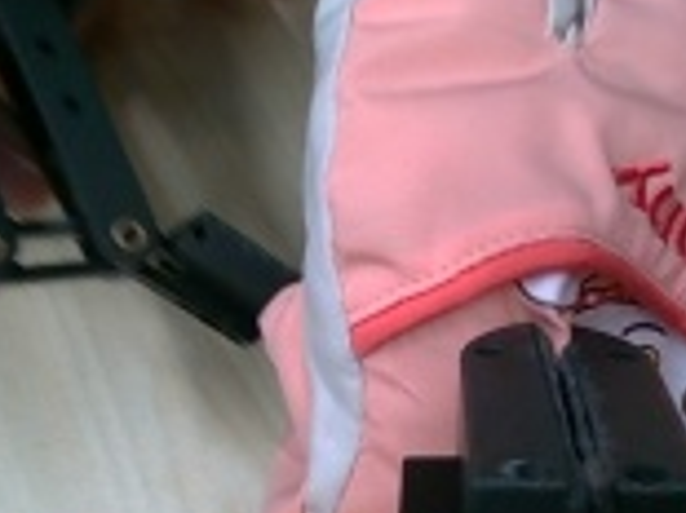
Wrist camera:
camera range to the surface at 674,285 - 4.4 in
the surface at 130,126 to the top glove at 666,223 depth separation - 5.3 in
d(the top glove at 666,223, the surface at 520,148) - 0.8 in
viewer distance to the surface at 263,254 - 6.9 in
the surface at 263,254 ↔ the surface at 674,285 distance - 3.3 in
